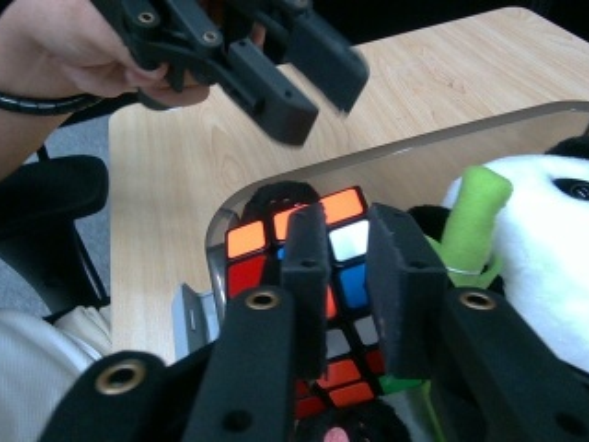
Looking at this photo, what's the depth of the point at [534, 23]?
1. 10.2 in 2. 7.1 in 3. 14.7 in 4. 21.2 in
4
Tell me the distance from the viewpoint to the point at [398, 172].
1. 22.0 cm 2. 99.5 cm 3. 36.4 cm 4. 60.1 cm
1
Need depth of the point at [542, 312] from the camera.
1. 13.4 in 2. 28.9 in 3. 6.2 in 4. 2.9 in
3
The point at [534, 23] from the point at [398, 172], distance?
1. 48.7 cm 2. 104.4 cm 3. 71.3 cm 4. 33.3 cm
1
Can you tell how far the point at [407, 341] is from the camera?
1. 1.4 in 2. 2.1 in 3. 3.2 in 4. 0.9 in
3
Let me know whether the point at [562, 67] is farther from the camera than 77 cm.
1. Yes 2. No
2
